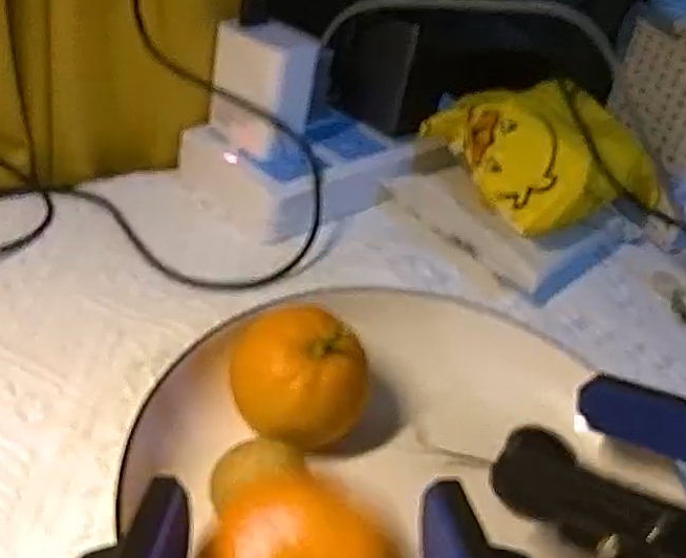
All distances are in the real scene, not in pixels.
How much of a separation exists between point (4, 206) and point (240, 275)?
4.59 inches

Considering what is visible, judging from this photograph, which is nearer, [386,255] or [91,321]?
[91,321]

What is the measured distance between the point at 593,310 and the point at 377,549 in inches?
9.15

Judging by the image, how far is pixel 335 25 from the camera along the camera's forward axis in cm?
30.1

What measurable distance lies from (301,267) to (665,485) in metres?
0.17

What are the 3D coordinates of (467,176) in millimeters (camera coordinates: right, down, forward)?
(65, -54, 332)

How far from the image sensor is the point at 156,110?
0.953 ft

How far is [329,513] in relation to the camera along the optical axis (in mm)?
104

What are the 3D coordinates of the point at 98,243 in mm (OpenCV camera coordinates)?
(-104, -16, 261)

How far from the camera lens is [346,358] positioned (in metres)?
0.18

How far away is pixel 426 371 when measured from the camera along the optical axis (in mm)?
229

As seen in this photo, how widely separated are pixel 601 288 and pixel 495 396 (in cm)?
12.8

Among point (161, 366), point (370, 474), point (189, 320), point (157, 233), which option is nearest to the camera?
point (370, 474)

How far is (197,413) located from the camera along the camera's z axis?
17.9cm

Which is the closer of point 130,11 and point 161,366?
point 161,366

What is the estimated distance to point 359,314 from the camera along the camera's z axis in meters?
0.23

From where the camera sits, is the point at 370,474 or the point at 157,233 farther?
the point at 157,233

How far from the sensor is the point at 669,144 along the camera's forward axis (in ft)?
1.26

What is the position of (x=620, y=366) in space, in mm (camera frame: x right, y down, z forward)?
(127, 38, 273)

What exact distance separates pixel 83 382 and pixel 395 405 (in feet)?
0.35

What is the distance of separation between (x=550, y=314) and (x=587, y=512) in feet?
0.55

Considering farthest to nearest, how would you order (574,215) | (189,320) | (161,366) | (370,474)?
(574,215) → (189,320) → (161,366) → (370,474)

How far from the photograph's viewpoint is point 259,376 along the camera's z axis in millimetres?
178
